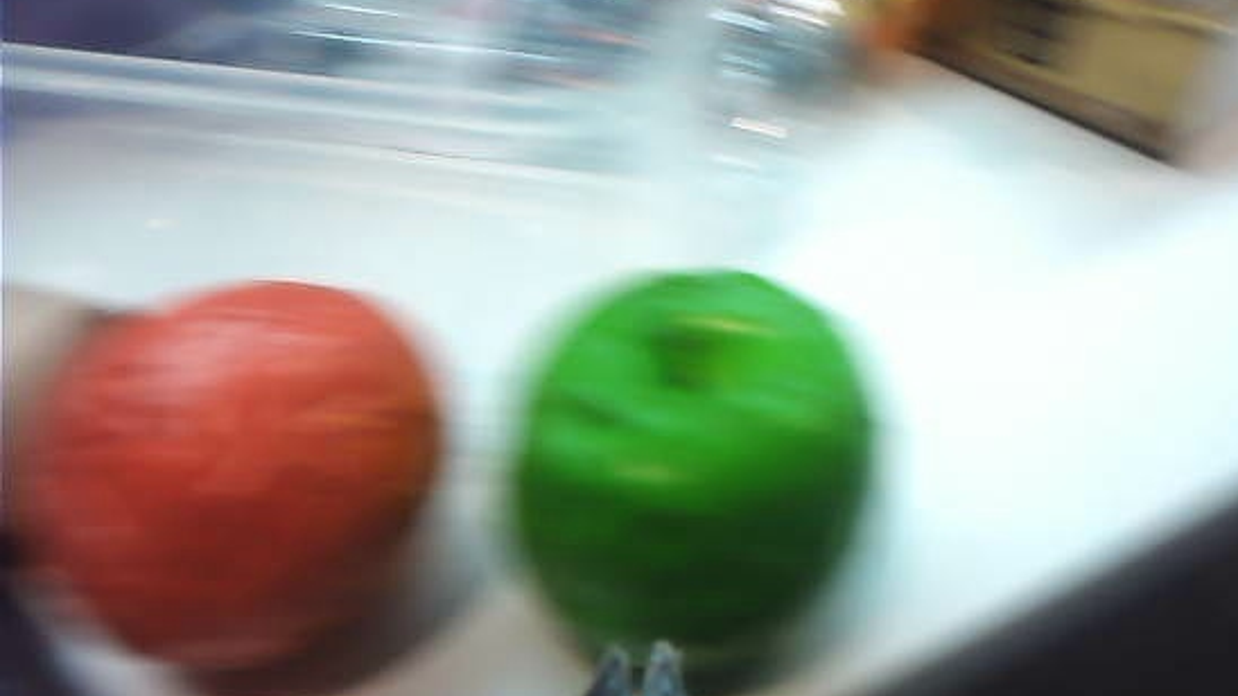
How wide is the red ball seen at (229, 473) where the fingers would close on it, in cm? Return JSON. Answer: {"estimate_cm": 7}
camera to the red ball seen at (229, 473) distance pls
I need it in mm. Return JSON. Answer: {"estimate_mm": 178}
